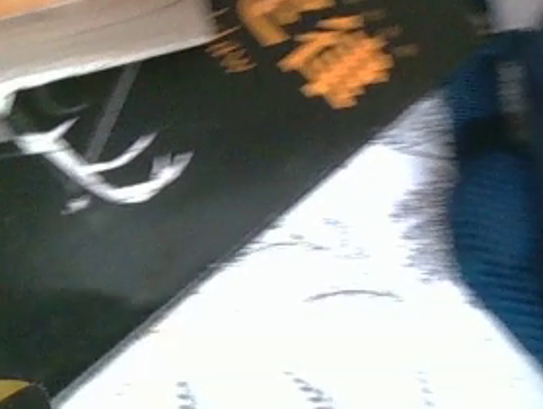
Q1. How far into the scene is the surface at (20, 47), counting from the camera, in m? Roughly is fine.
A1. 0.22 meters.

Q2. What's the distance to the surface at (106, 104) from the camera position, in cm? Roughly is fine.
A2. 24 centimeters.

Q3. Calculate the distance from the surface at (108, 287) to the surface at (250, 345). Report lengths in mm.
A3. 46 millimeters.

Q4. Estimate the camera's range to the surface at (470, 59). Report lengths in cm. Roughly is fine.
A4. 24 centimeters.

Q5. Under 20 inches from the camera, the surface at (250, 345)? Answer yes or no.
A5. Yes.

